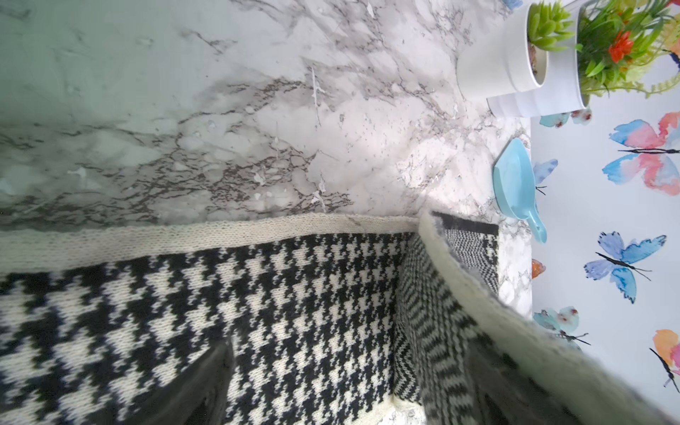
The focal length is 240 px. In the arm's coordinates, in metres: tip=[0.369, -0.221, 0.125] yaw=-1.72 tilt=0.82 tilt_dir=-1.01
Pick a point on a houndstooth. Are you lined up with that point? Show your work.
Houndstooth: pixel (258, 294)
Going straight down, the gripper lands at: (254, 293)
Gap right in the picture ≈ 0.003 m
Gap up in the picture ≈ -0.002 m
Picture right, in the arm's axes = (cos(yaw), sin(yaw)) = (cos(-1.72), sin(-1.72)) = (-0.149, -0.989)
Picture up, in the arm's axes = (-sin(yaw), cos(yaw)) = (0.989, -0.149)
Move = gap right × picture right + gap up × picture up = 0.003 × (-0.149, -0.989) + (-0.002) × (0.989, -0.149) = (-0.002, -0.003) m
New position = tip + move = (0.369, -0.221) + (-0.002, -0.003) = (0.367, -0.224) m
Length of the move = √((-0.002)² + (-0.003)²) = 0.004 m
Lined up (within 0.02 m)? 0.004 < 0.02, so yes
